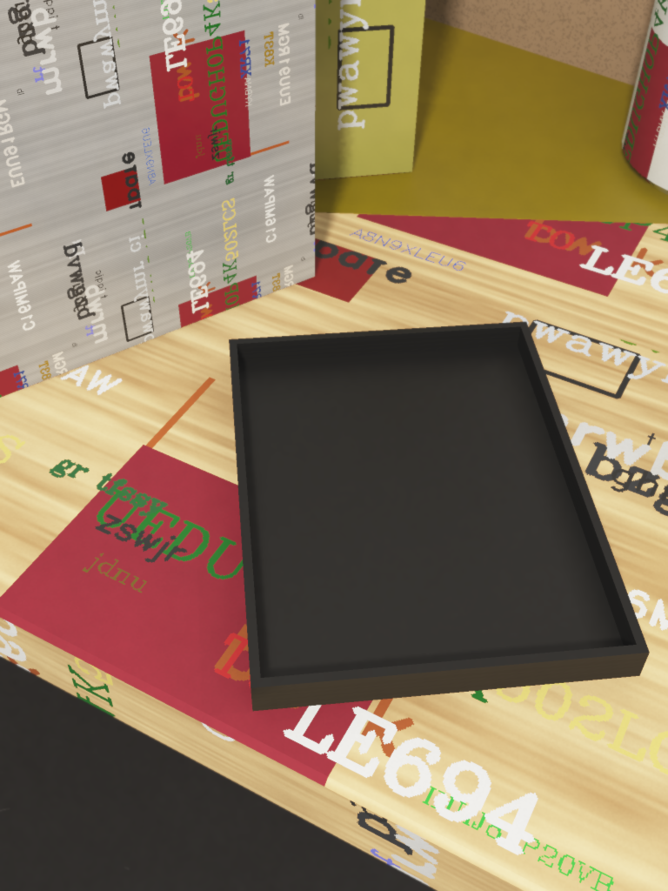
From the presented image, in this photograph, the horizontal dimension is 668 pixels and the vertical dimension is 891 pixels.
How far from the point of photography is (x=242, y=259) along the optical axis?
38.7 centimetres

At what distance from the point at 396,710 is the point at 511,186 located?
0.266 meters

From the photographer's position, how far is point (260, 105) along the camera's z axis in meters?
0.349

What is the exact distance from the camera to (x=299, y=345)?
0.372 m

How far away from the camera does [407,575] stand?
0.310 meters

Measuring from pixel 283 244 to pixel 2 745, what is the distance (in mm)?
827

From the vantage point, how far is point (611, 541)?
1.063ft

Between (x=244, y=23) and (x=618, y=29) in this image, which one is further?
(x=618, y=29)

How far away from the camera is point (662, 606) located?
307mm

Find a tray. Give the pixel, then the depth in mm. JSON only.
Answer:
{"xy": [417, 520], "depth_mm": 325}

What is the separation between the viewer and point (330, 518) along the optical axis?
325mm

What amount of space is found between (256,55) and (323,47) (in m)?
0.093

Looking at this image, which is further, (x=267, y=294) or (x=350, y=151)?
(x=350, y=151)

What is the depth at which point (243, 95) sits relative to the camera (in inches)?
13.49

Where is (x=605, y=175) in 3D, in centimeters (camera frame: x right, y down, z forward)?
(12.2, -12.1, 47.0)

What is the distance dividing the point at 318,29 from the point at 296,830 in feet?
2.603

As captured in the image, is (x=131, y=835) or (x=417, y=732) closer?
(x=417, y=732)

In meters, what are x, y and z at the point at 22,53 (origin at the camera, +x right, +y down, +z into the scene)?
(-0.087, -0.110, 0.293)
